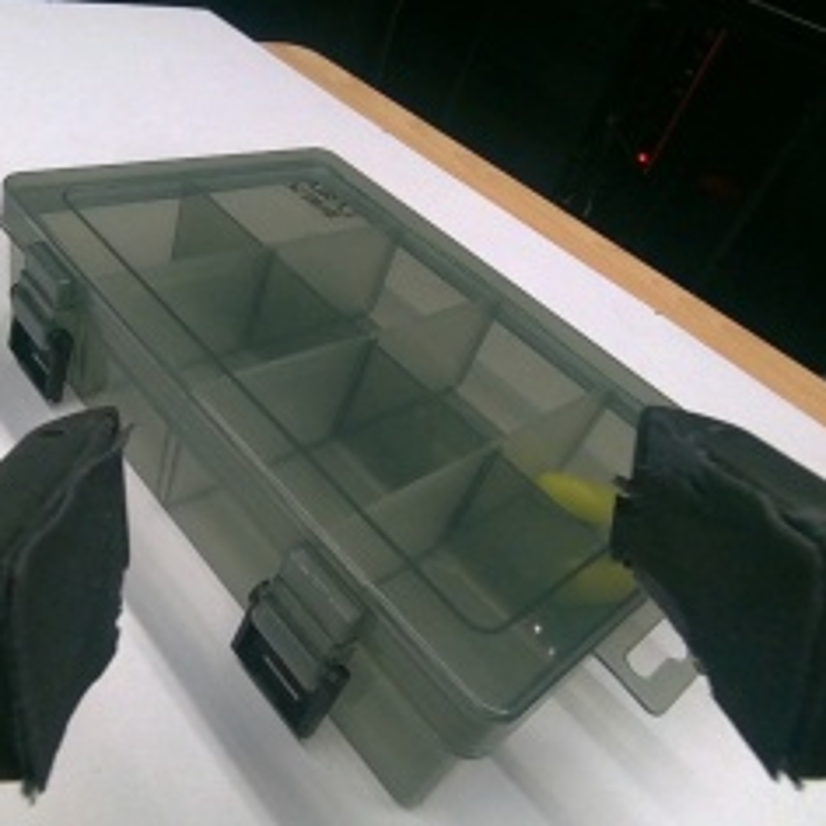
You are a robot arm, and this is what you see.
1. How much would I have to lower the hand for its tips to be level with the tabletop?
0.086 m
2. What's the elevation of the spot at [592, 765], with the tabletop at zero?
0.000 m
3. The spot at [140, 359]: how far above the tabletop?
0.040 m
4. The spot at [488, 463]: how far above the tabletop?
0.038 m
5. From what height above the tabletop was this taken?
0.159 m
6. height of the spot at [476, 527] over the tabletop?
0.015 m
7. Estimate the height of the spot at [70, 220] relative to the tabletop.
0.032 m
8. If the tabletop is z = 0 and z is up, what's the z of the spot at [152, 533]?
0.000 m
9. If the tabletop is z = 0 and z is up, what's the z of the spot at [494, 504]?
0.027 m
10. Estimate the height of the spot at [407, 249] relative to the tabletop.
0.035 m
